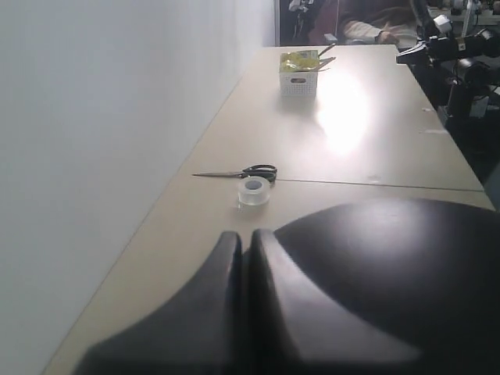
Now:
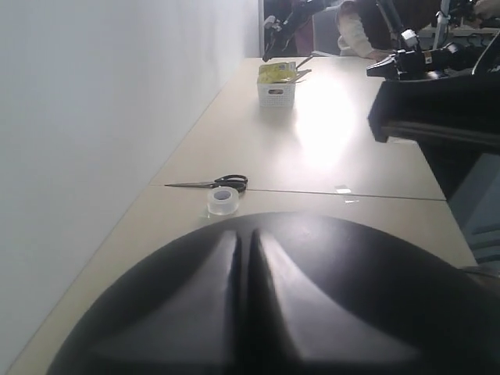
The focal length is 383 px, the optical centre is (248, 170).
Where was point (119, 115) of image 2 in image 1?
[150, 103]
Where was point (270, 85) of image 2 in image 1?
[292, 74]
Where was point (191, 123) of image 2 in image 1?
[214, 112]
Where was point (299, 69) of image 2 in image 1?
[321, 57]
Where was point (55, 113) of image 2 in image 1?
[93, 101]
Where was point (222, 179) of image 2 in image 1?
[250, 169]
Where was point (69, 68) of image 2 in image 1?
[105, 55]
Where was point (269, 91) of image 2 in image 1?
[292, 80]
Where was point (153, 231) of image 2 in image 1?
[185, 221]
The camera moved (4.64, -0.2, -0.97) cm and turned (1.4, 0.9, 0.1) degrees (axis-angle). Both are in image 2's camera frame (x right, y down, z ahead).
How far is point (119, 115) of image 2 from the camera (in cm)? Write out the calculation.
Match in image 1: (150, 103)
Lens distortion: small
Without the rotation = (150, 103) rotated by (-1.4, -0.9, -0.1) degrees = (144, 113)
Disparity in x = 144 - 119 = 25 px
Pixels from centre = 144 - 248 = -104 px
Depth = (focal length * move right - pixels from centre * move ahead) / disparity = (383 * 4.64 - (-104) * (-0.97)) / 25 = (1777.12 - 100.88) / 25 = 1676.24 / 25 = 67.0 cm
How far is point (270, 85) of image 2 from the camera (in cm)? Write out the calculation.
Match in image 1: (292, 74)
Lens distortion: small
Without the rotation = (292, 74) rotated by (-1.4, -0.9, -0.1) degrees = (286, 84)
Disparity in x = 286 - 270 = 16 px
Pixels from centre = 286 - 248 = 38 px
Depth = (focal length * move right - pixels from centre * move ahead) / disparity = (383 * 4.64 - 38 * (-0.97)) / 16 = (1777.12 - (-36.86)) / 16 = 1813.98 / 16 = 113.4 cm
